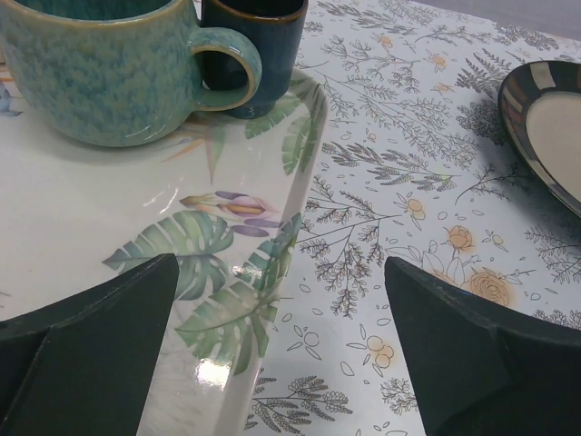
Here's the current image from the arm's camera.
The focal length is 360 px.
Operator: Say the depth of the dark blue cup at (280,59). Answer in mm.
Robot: I'd estimate 225mm.
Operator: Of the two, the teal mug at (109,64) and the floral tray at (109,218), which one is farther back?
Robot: My answer is the floral tray.
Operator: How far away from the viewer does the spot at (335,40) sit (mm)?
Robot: It's about 345mm away.
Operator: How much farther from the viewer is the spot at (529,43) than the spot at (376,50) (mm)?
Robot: About 62mm.
